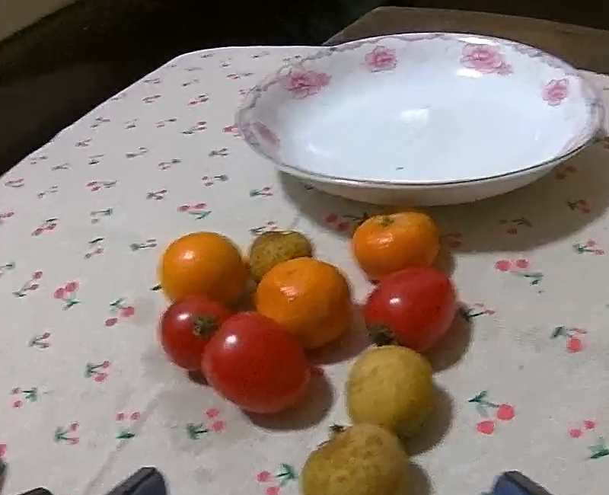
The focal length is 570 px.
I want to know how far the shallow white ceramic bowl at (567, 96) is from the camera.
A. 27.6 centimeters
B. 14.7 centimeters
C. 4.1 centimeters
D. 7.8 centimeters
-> A. 27.6 centimeters
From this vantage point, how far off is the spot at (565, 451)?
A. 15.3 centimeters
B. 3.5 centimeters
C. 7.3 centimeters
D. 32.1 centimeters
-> A. 15.3 centimeters
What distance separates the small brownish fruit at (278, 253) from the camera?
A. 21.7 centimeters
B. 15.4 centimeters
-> A. 21.7 centimeters
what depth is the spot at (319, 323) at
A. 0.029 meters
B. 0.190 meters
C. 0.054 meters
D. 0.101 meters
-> B. 0.190 meters
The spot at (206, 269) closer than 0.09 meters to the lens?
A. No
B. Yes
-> A. No
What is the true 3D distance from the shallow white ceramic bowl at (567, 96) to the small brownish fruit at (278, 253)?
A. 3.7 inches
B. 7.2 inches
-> B. 7.2 inches
